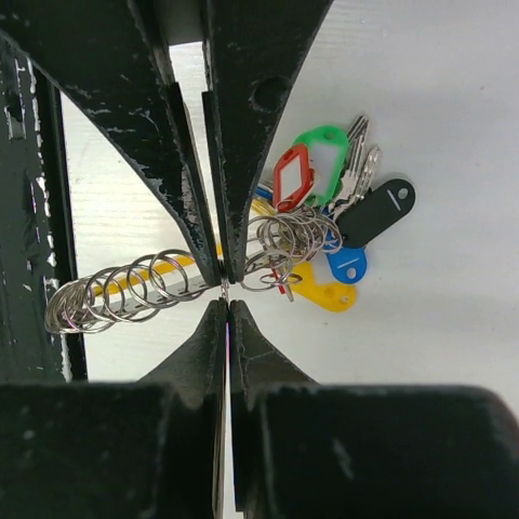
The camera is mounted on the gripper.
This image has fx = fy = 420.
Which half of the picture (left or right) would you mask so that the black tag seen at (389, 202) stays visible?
left
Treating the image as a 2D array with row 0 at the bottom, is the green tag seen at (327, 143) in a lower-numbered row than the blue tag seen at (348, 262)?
no
